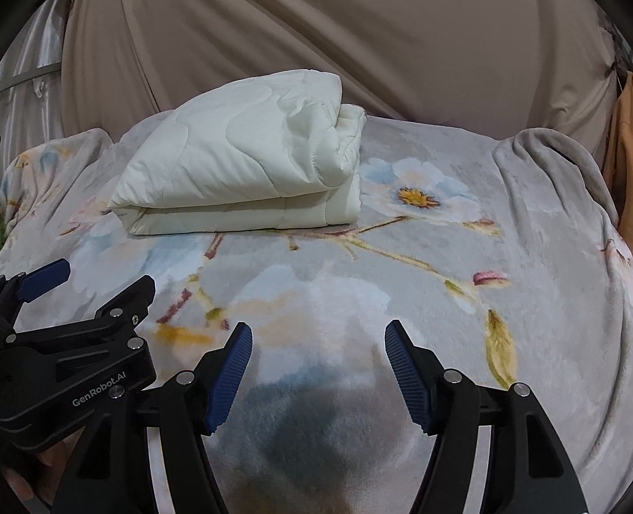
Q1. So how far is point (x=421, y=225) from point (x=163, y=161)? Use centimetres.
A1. roughly 24.0 cm

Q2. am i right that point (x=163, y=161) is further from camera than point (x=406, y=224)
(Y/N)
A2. N

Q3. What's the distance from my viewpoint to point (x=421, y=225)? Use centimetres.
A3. roughly 22.7 cm

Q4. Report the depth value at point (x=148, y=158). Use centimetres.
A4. roughly 17.9 cm

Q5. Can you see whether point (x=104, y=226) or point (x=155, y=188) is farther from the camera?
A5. point (x=104, y=226)

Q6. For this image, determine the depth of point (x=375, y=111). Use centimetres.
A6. roughly 47.4 cm

